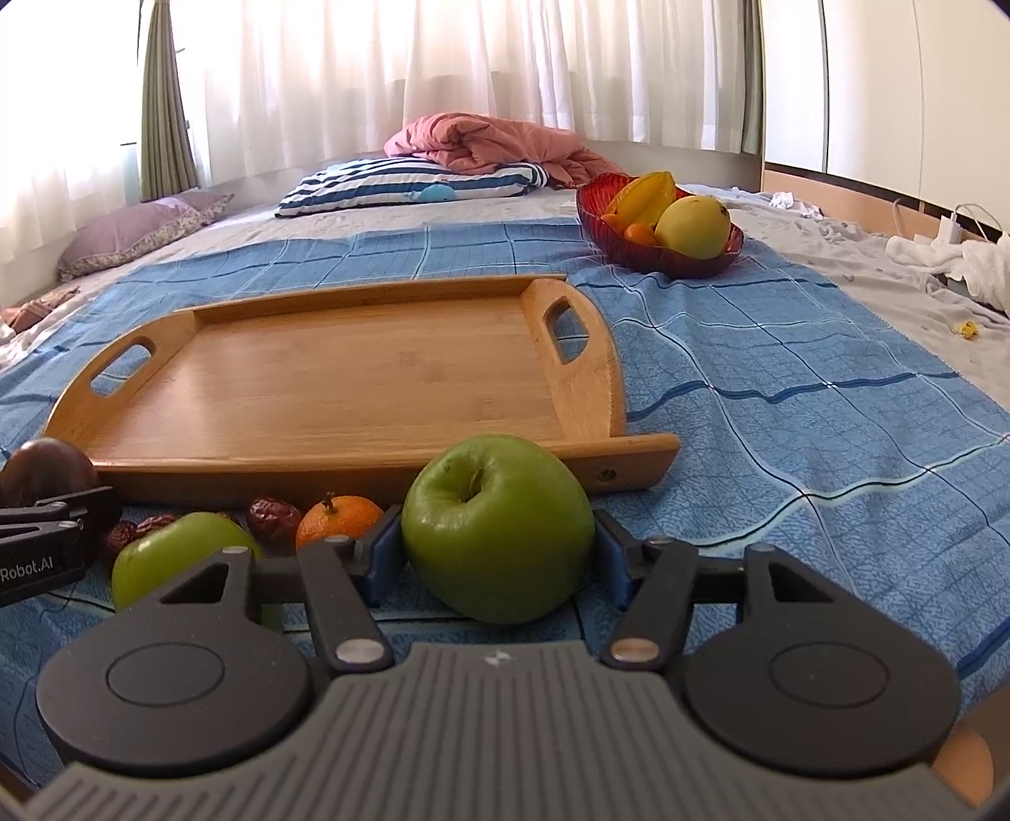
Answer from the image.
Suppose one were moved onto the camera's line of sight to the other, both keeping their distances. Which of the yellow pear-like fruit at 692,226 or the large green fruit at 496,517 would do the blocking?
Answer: The large green fruit
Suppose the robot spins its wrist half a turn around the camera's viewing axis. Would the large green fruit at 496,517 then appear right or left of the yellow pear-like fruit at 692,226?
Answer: Right
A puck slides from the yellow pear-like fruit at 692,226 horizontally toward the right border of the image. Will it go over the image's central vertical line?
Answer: No
